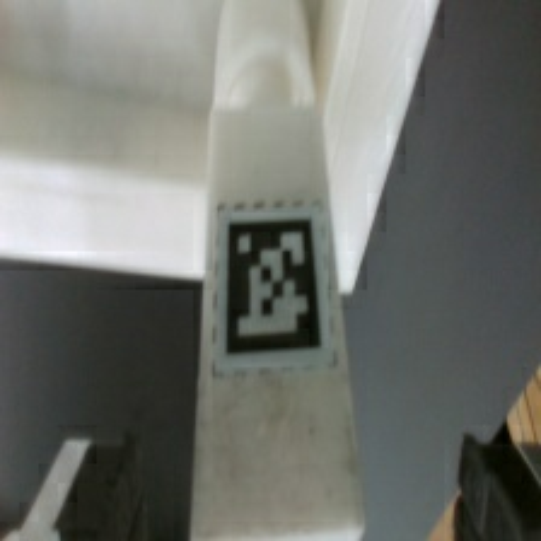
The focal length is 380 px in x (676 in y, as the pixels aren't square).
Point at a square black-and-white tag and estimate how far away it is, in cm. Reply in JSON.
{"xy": [274, 274], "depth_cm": 8.9}
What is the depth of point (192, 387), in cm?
24.4
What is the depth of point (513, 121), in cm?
17.3
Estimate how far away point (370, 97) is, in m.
0.127
